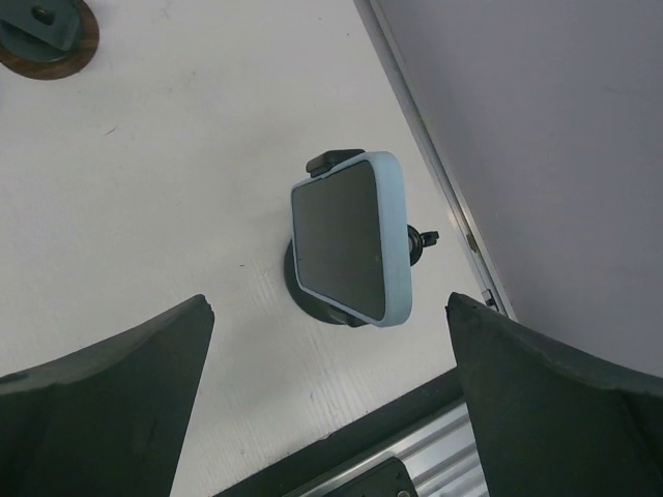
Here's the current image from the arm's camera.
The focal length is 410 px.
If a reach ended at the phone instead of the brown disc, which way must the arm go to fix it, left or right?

Left

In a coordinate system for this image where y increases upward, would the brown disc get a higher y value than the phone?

Yes

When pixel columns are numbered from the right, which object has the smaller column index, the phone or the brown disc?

The phone

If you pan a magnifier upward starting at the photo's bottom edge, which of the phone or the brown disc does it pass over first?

The phone

